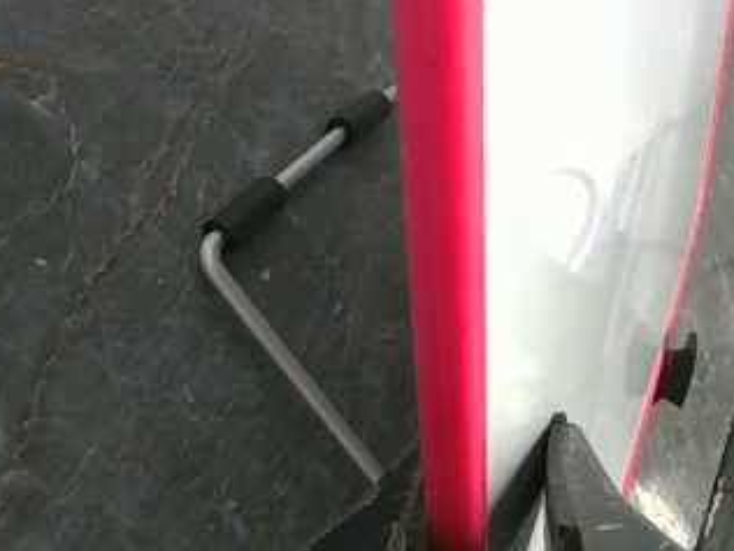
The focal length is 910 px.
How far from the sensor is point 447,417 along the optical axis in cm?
9.1

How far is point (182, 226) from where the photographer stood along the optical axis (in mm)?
241

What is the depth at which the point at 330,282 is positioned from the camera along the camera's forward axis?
0.896 feet

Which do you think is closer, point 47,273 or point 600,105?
point 600,105

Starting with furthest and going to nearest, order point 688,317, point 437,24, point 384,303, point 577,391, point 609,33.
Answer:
1. point 688,317
2. point 384,303
3. point 577,391
4. point 609,33
5. point 437,24

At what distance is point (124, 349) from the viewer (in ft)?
0.716

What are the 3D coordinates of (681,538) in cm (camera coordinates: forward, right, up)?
(37.8, 13.7, -11.5)

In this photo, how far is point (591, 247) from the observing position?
0.154 metres

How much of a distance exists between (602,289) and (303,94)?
0.477 feet

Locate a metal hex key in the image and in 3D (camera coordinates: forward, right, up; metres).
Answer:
(279, 349), at (0.250, -0.023, -0.020)

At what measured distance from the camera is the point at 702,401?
0.439 metres

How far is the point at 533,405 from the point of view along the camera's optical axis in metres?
0.127

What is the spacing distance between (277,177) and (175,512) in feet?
0.334

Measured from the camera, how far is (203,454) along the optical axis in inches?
8.79

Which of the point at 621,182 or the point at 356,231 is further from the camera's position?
the point at 356,231

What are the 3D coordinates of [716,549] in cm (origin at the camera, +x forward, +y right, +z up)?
(39.8, 16.1, -12.7)

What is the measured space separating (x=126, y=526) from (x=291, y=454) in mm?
51

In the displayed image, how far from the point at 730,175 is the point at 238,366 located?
1.430ft
